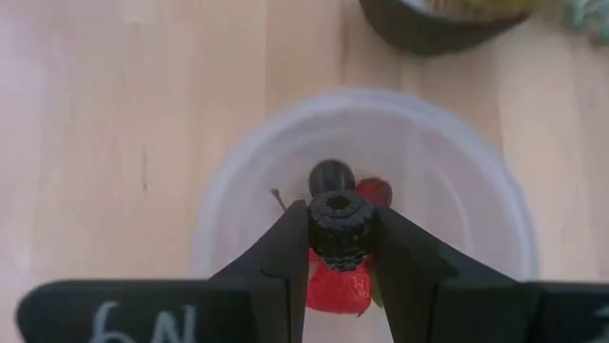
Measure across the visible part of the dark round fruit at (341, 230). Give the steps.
True span ≈ 2.5 cm
Endpoints: (341, 191), (341, 271)
Span in the image = 271 - 191 = 80 px
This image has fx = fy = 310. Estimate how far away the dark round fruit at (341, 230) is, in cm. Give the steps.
Distance from the camera = focal length * true span / span in the image = 310 * 2.5 / 80 = 9.7 cm
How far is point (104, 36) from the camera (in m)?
0.192
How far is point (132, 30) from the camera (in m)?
0.192
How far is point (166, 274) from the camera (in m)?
0.177
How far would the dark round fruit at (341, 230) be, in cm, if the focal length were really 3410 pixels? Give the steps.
Distance from the camera = focal length * true span / span in the image = 3410 * 2.5 / 80 = 106.6 cm
